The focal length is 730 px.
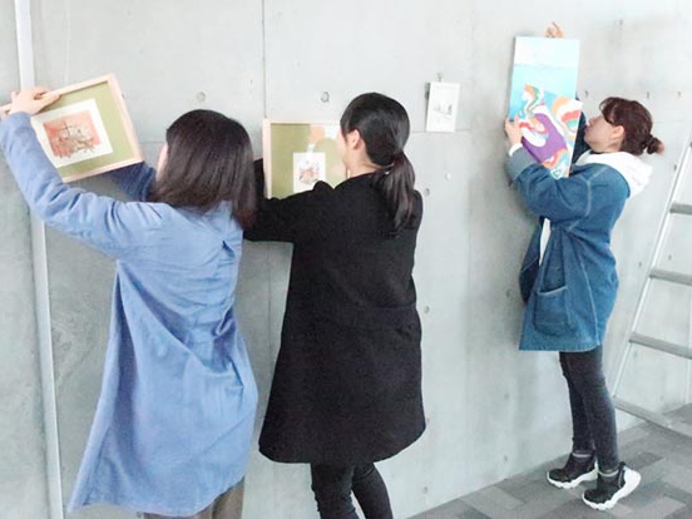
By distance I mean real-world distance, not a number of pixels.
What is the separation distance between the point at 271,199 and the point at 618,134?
1.35 m

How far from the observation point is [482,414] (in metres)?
2.67

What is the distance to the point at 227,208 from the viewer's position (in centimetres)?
157

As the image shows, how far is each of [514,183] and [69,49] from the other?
157 cm

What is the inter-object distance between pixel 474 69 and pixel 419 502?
1483mm

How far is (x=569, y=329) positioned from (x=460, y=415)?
0.49 meters

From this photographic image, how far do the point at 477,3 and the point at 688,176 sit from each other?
153cm

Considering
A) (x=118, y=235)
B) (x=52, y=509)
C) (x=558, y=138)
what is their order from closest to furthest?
(x=118, y=235) < (x=52, y=509) < (x=558, y=138)

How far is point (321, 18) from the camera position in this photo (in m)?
2.04

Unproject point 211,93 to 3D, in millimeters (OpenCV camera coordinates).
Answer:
(-346, -426, 1863)

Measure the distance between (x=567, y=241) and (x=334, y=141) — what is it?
0.95m

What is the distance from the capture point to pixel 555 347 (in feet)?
8.39

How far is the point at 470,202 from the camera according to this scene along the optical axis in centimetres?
250

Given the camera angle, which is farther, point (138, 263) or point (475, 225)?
point (475, 225)

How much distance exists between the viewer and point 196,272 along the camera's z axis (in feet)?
4.99

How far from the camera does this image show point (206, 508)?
1.69 m

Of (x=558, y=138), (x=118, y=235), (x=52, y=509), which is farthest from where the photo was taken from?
(x=558, y=138)

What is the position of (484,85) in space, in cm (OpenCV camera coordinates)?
(47, -59, 246)

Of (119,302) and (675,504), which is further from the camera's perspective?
(675,504)

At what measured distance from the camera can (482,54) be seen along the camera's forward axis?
2438 millimetres

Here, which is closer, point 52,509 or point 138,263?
point 138,263

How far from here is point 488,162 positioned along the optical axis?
2.52m

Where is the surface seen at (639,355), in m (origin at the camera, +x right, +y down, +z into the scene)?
(1.32, 0.43, 3.29)
